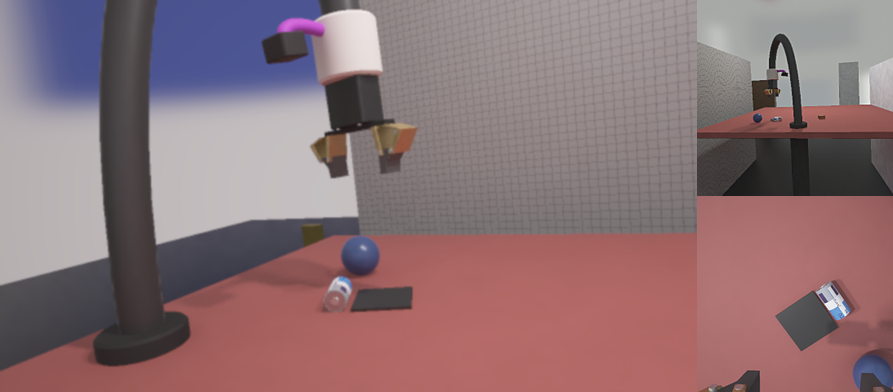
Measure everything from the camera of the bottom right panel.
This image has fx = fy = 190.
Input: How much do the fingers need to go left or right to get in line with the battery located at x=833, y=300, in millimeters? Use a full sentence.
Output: The left-right offset of the battery located at x=833, y=300 with respect to the end effector is 28 millimeters right.
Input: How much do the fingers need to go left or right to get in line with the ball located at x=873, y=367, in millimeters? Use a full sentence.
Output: The left-right offset of the ball located at x=873, y=367 with respect to the end effector is 81 millimeters right.
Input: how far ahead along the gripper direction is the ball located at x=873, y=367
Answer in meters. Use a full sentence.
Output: Along where the gripper points, the separation between its tips and the ball located at x=873, y=367 is 0.102 meters.
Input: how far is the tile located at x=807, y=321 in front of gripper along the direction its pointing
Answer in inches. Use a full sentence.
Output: Moving straight along its axis, the tool tip reaches the level of the tile located at x=807, y=321 after 5.7 inches.
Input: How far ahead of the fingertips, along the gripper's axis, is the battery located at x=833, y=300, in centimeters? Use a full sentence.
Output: The approach depth from the fingertips to the battery located at x=833, y=300 is about 12.0 centimeters.
